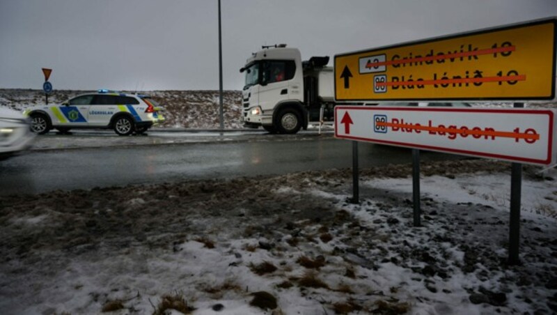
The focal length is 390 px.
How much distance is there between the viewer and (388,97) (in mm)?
4207

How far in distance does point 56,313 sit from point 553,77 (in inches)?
142

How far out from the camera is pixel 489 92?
3.20m

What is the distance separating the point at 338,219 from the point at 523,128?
6.22ft

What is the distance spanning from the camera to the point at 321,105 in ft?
54.4

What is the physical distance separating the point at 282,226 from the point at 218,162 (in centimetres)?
464

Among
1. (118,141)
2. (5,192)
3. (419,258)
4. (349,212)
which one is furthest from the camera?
(118,141)

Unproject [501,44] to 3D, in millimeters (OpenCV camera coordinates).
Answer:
(1771, -892, 3080)

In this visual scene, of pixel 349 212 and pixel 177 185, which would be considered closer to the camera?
pixel 349 212

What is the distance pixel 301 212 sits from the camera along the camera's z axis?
4.29 meters

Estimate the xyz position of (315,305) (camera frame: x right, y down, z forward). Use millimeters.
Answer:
(220, 875, 2297)

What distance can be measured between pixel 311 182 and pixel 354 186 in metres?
1.33

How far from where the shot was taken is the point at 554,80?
9.11 feet

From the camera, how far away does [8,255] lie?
9.97 feet

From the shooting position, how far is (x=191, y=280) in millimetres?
2637

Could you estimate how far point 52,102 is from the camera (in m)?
28.5

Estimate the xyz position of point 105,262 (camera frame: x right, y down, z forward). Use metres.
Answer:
(-1.30, 0.79, 2.92)

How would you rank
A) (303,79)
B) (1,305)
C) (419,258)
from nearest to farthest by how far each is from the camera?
(1,305) < (419,258) < (303,79)

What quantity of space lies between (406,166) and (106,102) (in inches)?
491

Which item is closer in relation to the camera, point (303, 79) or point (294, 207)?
point (294, 207)

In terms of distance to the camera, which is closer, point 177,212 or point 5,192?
point 177,212

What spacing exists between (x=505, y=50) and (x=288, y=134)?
12747 millimetres

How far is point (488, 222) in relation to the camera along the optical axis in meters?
3.80
